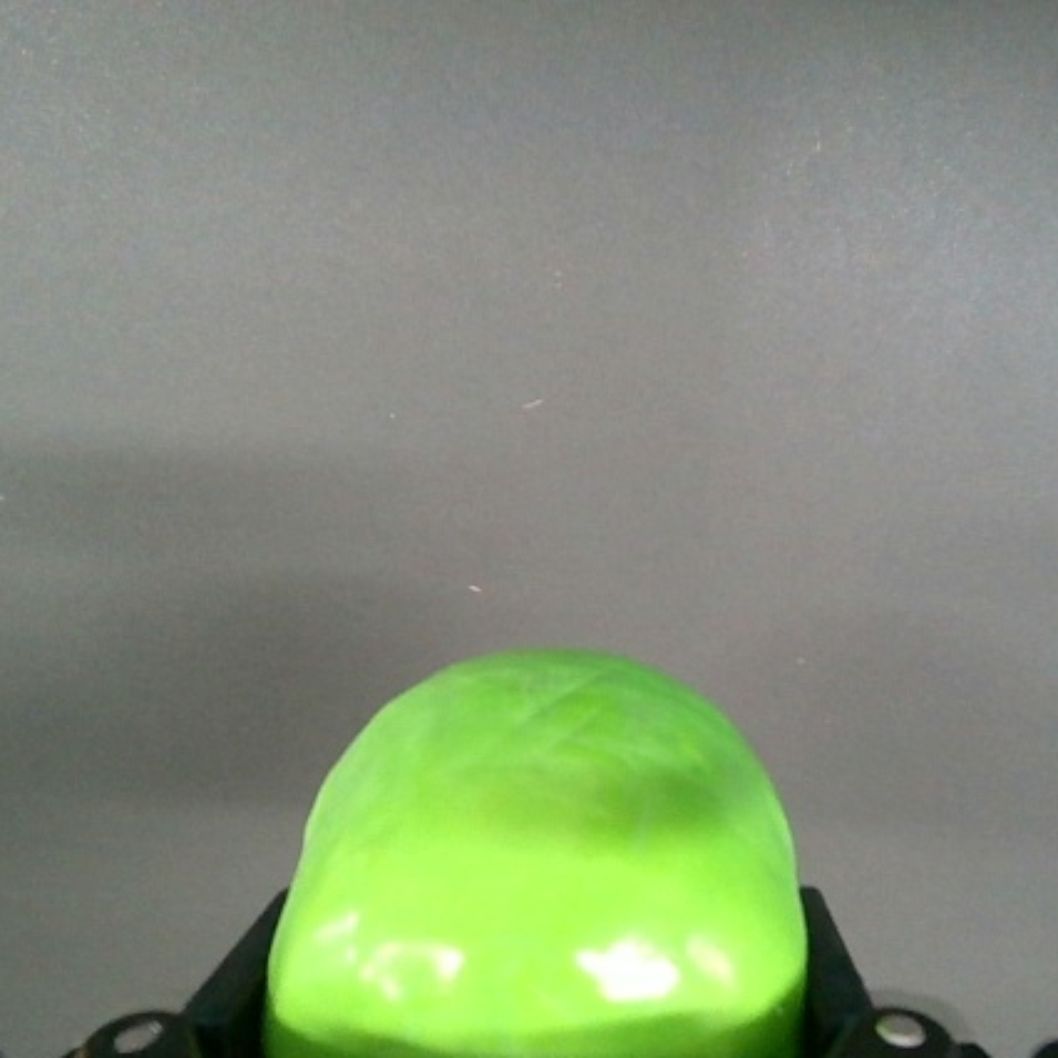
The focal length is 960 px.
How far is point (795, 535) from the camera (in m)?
0.33
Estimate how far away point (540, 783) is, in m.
0.13
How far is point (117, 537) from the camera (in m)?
0.32
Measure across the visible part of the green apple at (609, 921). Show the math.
Actual size ≈ 6.9 cm
Edge pixels: (281, 921), (800, 921)
Size in pixels = 800 - 281 = 519 px
